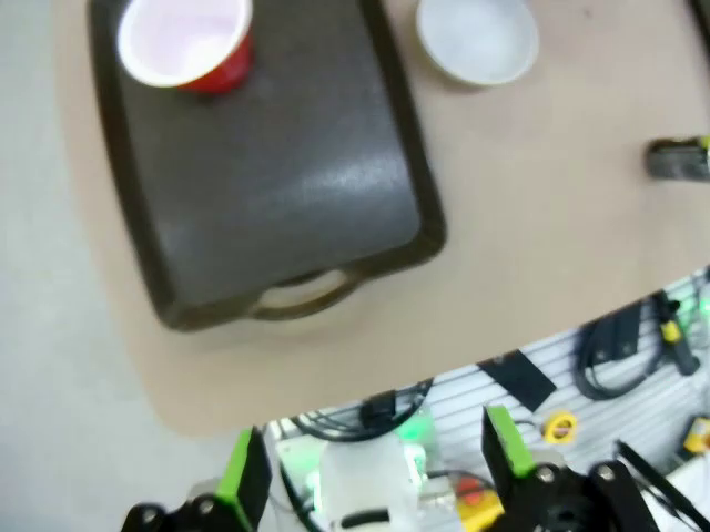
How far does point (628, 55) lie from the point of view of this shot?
About 354 millimeters
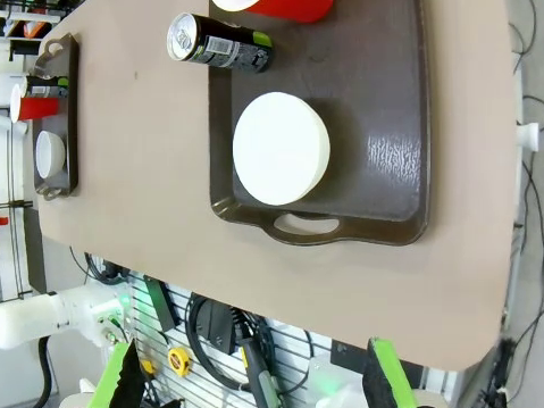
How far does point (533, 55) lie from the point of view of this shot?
About 995 millimeters
